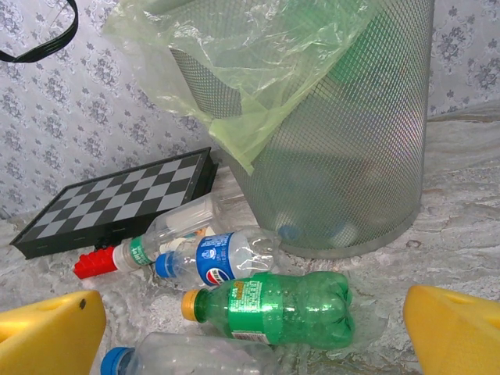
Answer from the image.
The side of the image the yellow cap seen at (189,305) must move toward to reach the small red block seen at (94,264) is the left.
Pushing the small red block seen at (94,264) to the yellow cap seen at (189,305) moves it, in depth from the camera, closer
